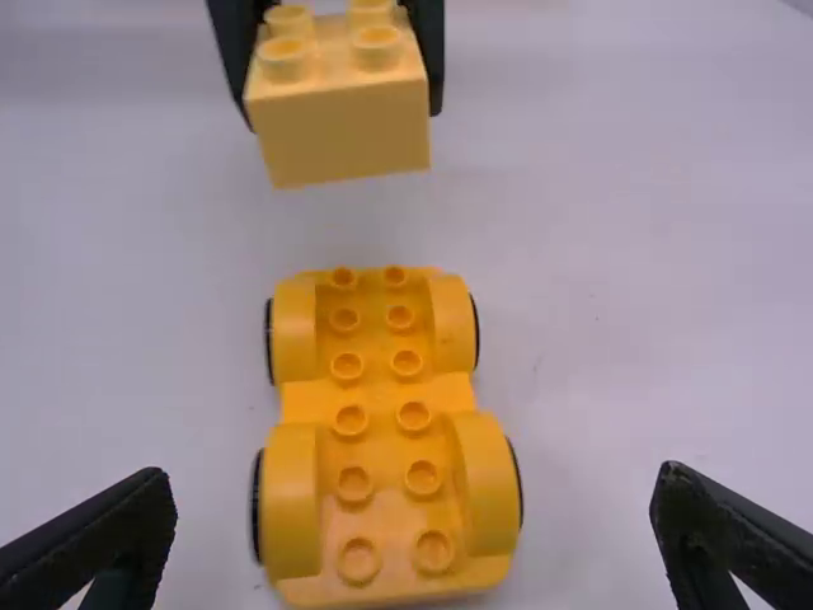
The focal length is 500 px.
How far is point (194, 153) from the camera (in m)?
0.235
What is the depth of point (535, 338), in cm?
17.7
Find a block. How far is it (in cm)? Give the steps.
Pixel: (347, 132)
Edges: (244, 102), (427, 77)
Apparent span = sqrt((427 - 244)^2 + (102 - 77)^2) = 185 px
True span: about 3.2 cm
Distance = focal length * true span / apparent span = 500 * 3.2 / 185 = 8.6 cm
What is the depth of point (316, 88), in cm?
8.6
